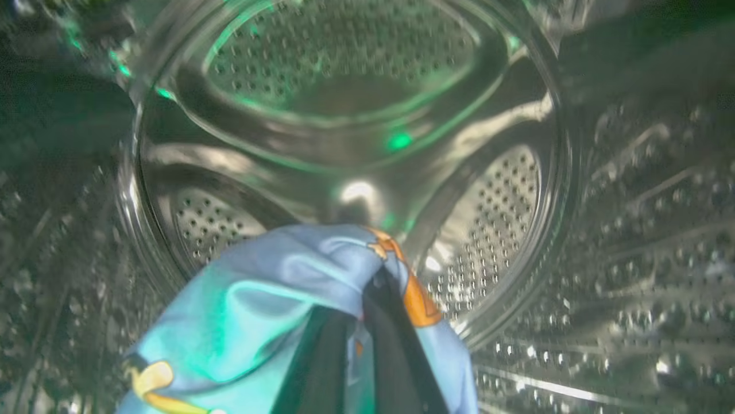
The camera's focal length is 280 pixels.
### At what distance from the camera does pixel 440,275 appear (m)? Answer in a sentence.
The depth of pixel 440,275 is 0.339 meters.

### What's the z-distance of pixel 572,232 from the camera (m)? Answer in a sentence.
Pixel 572,232 is at a depth of 0.309 meters.

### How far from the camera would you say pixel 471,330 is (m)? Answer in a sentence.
In camera coordinates, pixel 471,330 has a depth of 0.386 meters.

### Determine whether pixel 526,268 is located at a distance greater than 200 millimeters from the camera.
yes

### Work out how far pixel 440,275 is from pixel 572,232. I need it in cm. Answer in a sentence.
Pixel 440,275 and pixel 572,232 sit about 15.4 centimeters from each other.

